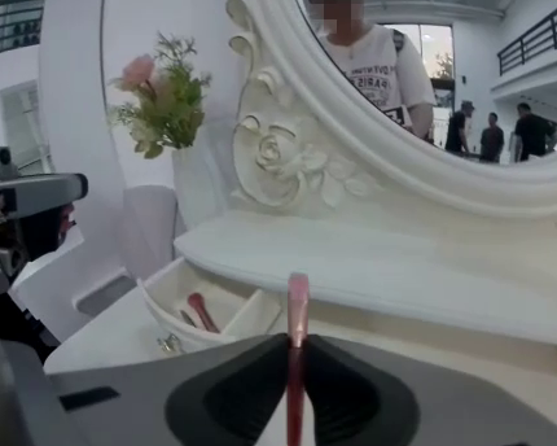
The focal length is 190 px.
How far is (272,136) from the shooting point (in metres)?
0.24

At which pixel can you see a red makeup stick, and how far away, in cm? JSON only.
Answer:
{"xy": [202, 313], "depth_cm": 23.0}

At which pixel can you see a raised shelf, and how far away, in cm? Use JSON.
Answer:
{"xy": [429, 274], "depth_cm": 14.9}

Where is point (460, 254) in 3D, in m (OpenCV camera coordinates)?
(0.207, 0.033, 0.167)

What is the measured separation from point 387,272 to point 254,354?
140 millimetres

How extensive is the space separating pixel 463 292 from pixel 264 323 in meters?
0.20

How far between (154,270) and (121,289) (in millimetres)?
300

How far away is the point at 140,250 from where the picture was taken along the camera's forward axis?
0.65m

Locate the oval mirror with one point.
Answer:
[459,47]

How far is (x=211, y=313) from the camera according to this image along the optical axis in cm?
23.7

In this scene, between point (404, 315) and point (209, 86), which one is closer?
point (404, 315)

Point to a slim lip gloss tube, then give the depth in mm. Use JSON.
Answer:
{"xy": [295, 352], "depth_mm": 95}

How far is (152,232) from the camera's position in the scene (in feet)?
1.89

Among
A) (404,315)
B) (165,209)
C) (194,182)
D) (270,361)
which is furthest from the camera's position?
(165,209)

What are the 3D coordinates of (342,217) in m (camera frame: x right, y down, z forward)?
(0.084, -0.008, 0.248)

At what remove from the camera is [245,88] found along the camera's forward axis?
0.791 feet

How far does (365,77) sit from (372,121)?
2.47 inches

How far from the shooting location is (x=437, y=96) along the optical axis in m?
0.16

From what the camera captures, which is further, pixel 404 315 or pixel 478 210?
pixel 478 210

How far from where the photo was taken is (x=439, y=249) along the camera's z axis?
0.18 m

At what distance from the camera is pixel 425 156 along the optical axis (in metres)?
0.16
